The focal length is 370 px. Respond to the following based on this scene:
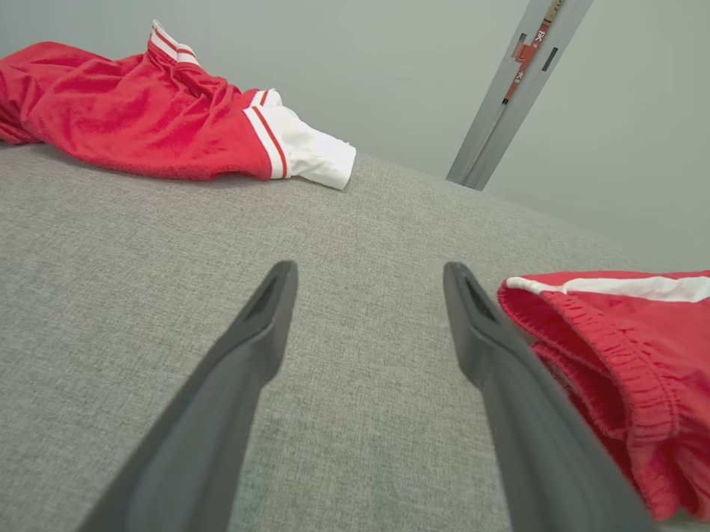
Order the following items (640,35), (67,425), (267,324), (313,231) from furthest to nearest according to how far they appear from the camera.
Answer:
(640,35) > (313,231) > (67,425) > (267,324)

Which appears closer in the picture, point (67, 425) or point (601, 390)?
point (67, 425)

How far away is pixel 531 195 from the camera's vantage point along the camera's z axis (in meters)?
0.686

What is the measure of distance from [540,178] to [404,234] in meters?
0.517

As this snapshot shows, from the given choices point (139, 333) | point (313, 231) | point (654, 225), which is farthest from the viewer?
point (654, 225)

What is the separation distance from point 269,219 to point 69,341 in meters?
0.128

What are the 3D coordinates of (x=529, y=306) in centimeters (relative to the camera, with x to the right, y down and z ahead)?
(10.1, 2.3, 20.8)

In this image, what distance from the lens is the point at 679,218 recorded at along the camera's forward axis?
26.72 inches

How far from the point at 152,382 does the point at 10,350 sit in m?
0.061

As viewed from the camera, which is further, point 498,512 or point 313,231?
point 313,231

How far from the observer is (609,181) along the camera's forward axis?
650 millimetres

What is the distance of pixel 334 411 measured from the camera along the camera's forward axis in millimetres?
165

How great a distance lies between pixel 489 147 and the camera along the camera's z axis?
2.095 feet

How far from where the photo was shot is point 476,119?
24.03 inches

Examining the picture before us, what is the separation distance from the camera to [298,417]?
16.0 centimetres

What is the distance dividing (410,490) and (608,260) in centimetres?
30.6

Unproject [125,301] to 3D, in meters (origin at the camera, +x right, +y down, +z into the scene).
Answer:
(-0.112, 0.017, 0.177)

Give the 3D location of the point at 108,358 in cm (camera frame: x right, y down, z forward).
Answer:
(-10.6, 4.0, 15.7)

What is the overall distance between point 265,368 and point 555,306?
6.34 inches

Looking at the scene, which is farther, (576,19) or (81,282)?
(576,19)

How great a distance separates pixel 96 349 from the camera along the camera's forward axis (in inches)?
6.22

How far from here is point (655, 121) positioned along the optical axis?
57.2 cm

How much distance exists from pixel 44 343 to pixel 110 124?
0.580 feet
